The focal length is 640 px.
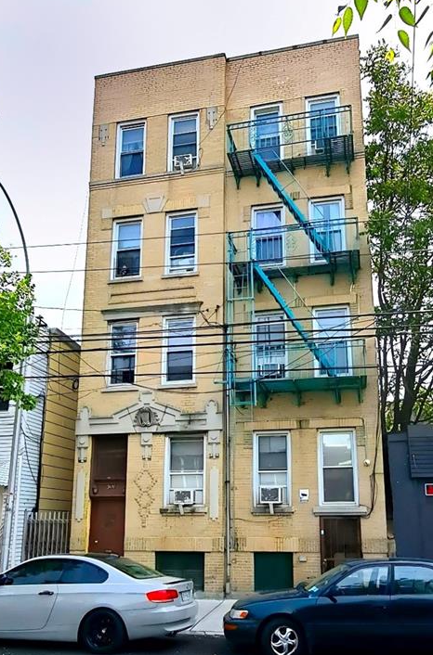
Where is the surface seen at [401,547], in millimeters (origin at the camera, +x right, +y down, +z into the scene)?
(4233, 5039, 14552)

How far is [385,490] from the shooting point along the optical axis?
640 inches

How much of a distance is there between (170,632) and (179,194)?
486 inches

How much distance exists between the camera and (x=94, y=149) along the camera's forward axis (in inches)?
782

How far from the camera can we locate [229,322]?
17.1 meters

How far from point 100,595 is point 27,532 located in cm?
833

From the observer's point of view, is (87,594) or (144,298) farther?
(144,298)

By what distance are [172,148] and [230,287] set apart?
4.93 meters

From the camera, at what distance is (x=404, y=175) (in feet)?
60.2

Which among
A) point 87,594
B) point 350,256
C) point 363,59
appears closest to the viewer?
point 87,594

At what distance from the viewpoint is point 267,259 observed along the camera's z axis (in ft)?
57.0

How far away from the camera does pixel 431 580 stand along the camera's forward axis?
9038 mm

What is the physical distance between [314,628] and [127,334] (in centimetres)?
1073

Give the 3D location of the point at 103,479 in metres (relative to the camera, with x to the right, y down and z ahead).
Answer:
(-3.02, 4.07, 17.17)

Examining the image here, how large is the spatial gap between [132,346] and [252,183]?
575 centimetres

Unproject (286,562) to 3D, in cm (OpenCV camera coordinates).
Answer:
(168, 564, 1529)

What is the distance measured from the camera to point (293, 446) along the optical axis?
1599 cm

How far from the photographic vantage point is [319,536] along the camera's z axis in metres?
15.2

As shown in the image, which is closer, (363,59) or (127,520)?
(127,520)

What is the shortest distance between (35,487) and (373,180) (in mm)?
13256

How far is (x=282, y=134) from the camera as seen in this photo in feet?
60.5

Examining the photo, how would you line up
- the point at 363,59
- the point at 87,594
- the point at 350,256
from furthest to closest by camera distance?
the point at 363,59
the point at 350,256
the point at 87,594

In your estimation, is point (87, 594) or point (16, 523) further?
point (16, 523)
